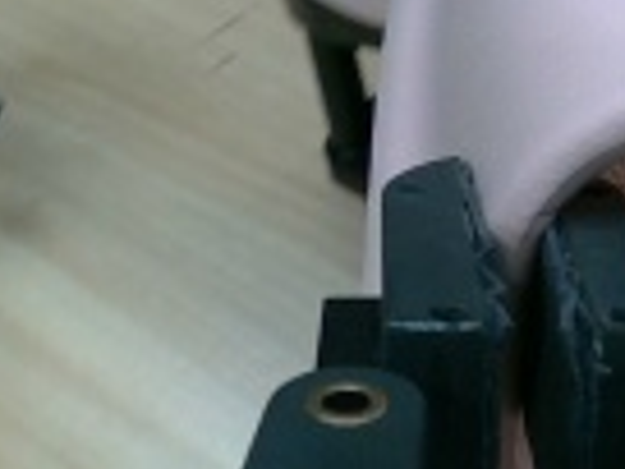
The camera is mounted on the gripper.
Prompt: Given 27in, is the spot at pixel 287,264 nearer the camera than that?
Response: yep

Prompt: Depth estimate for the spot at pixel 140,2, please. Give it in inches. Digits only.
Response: 18.9

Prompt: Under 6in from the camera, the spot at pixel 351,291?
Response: nope

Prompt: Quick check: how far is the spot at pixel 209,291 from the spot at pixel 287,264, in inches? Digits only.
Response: 1.1

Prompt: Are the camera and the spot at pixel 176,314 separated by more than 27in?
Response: nope

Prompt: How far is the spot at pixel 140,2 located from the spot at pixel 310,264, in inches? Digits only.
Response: 8.0

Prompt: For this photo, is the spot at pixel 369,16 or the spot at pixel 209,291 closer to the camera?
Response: spot at pixel 369,16

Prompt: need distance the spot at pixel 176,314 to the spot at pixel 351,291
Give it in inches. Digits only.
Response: 2.3

